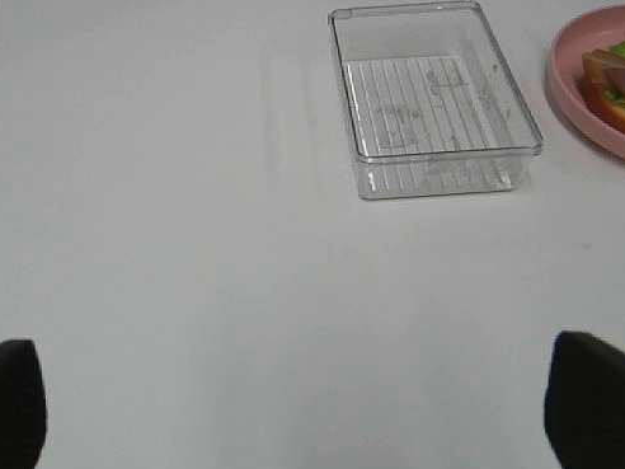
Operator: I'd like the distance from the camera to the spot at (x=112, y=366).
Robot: ~0.383 metres
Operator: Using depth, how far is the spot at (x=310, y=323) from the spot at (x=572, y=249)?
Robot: ~0.192 metres
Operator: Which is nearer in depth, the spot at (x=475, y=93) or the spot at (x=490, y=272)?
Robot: The spot at (x=490, y=272)
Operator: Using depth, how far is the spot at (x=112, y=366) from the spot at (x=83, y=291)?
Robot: ~0.063 metres
